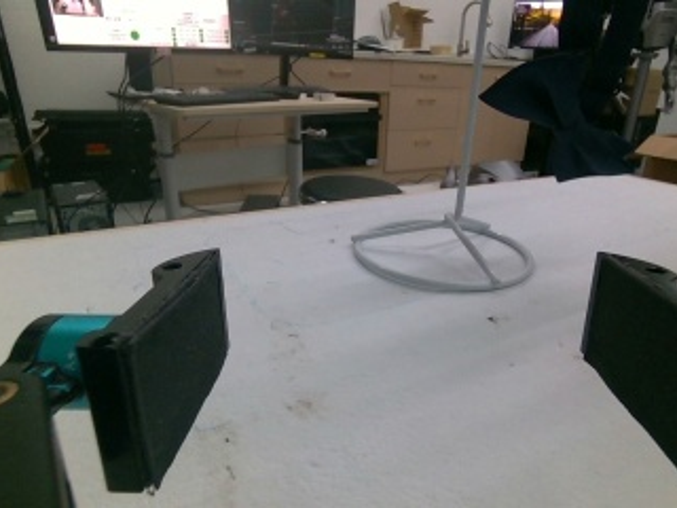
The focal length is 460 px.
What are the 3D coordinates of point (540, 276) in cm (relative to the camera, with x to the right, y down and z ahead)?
(14.7, 1.6, 32.7)

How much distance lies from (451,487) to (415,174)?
266.5 cm

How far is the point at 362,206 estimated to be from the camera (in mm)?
474

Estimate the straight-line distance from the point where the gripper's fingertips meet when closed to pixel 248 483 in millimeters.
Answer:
101

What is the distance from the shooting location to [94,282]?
309mm

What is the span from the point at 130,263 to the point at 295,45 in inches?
71.07

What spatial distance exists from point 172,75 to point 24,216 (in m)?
1.31

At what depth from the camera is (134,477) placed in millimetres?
68

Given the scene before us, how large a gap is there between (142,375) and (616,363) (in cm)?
8.5

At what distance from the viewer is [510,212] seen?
465 millimetres

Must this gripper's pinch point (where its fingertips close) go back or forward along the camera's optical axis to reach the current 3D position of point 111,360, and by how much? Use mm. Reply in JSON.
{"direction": "back", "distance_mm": 49}

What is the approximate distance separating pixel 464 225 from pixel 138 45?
60.33 inches

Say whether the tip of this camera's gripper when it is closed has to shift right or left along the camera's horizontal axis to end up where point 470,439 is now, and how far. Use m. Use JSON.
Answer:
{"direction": "right", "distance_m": 0.039}

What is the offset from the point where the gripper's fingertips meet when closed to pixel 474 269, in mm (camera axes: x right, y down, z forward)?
(86, 4, 223)

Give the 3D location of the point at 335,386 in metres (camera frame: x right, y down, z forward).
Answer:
(-0.001, 0.061, 0.214)

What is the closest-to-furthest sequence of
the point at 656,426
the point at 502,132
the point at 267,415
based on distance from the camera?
the point at 656,426 → the point at 267,415 → the point at 502,132

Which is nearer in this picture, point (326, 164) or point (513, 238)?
point (513, 238)

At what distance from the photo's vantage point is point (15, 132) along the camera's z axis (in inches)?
96.48

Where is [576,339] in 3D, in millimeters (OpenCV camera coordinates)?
(133, 48, 249)

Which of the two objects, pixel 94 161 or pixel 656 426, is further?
pixel 94 161

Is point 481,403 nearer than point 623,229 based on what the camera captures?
Yes

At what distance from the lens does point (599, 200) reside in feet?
1.70

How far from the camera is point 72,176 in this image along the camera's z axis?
100.82 inches

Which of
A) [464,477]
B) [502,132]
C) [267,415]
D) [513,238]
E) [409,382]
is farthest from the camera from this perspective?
[502,132]

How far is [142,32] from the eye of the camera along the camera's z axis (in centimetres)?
154.4

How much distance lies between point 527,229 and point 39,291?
389 mm

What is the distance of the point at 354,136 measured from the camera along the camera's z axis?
255.3 cm
